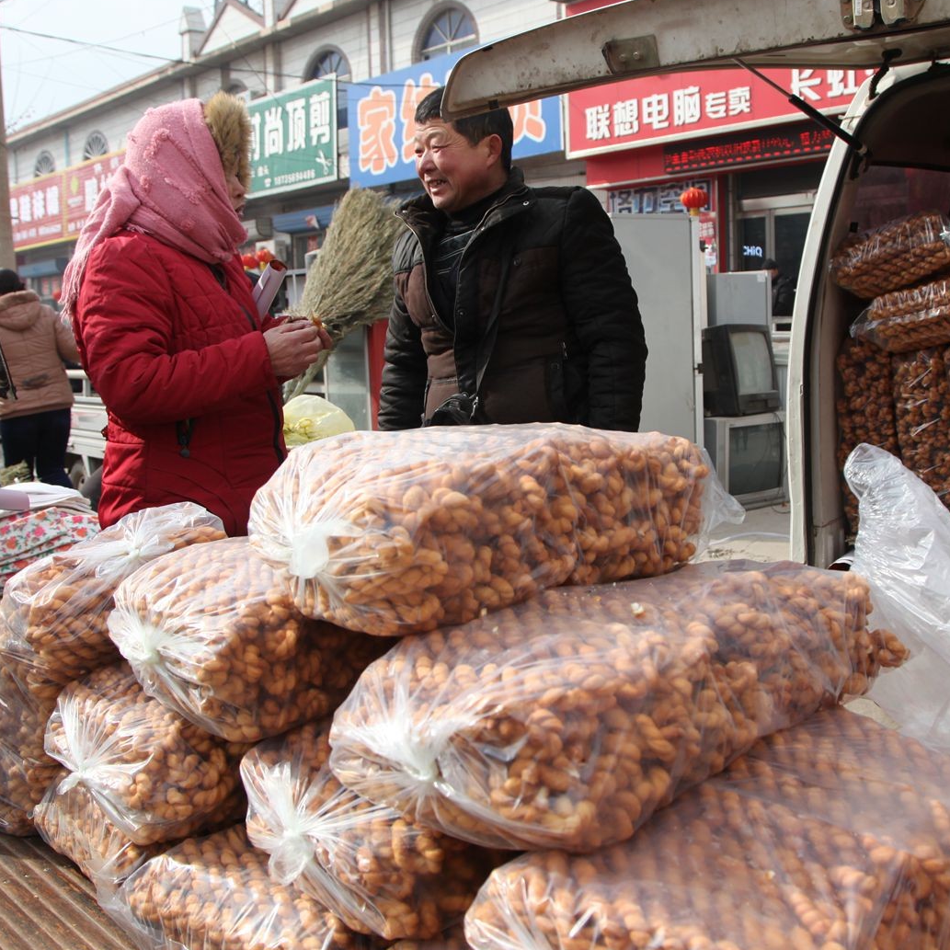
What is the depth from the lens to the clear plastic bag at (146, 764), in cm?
167.4
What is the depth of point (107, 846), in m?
1.83
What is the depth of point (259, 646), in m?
1.54
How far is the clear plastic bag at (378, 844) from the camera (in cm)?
133.5
